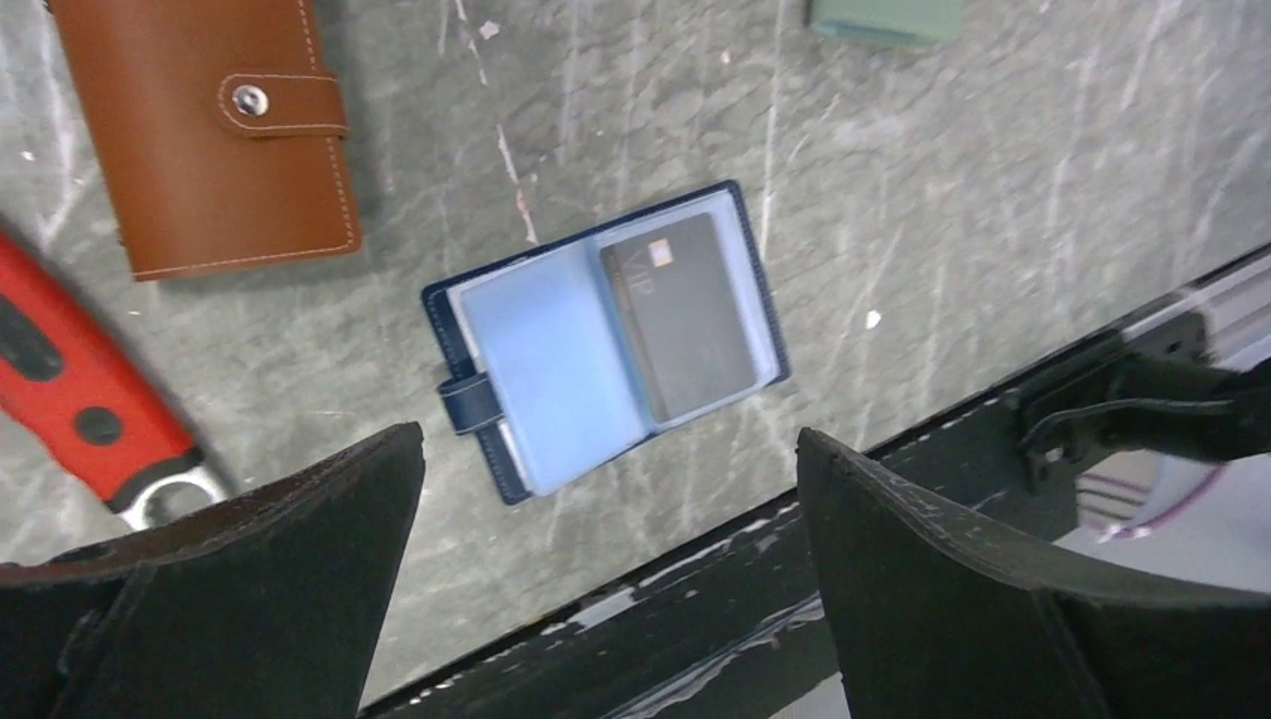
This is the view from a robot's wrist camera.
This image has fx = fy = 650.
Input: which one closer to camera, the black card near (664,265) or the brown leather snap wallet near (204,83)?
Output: Should be the brown leather snap wallet.
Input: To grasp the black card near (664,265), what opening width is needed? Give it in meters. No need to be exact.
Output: 0.06 meters, roughly.
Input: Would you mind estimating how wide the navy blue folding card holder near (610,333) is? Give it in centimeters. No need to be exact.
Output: 10 centimeters or so.
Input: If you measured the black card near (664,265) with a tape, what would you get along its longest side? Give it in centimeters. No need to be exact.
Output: It's 8 centimeters long.
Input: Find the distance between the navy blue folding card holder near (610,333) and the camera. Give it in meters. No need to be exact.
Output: 0.29 meters from the camera.
